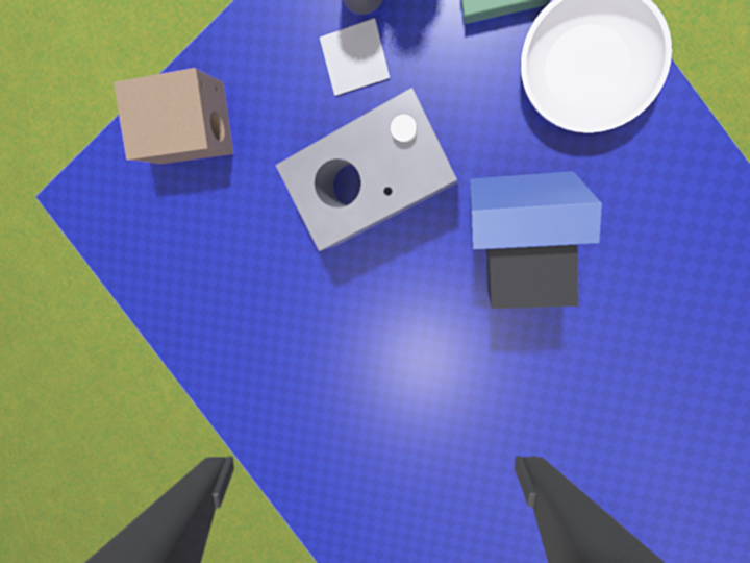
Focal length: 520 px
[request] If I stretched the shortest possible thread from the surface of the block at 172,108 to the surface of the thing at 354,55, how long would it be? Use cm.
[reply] 9.9
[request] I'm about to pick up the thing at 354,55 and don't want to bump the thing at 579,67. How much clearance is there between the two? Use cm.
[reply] 11.1
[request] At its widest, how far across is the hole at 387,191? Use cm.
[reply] 0.7
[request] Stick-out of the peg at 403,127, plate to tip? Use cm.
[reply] 0.9
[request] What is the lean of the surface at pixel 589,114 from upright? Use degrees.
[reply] 58
